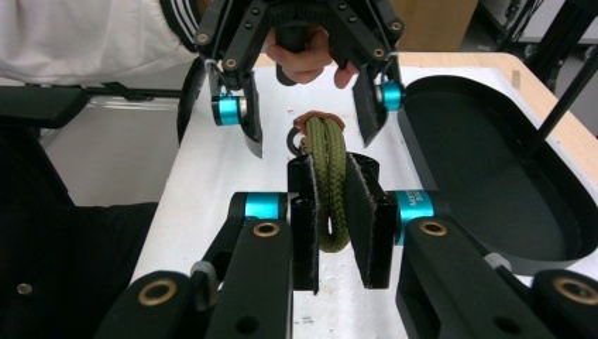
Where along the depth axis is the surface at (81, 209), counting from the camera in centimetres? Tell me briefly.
Roughly 51.4 centimetres.

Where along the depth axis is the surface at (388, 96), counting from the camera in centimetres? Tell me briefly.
Roughly 16.3 centimetres.

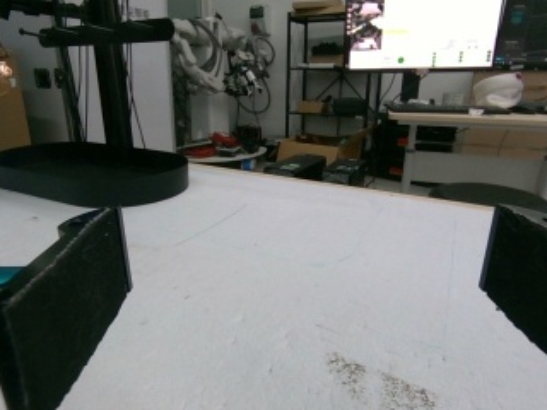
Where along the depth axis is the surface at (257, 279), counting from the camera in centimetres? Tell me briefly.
Roughly 25.7 centimetres.

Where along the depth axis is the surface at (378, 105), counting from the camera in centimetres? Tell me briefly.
Roughly 303.7 centimetres.

